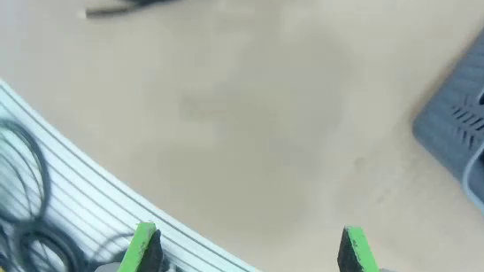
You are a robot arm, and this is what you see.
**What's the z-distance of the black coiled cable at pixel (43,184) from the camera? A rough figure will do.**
About 493 millimetres from the camera.

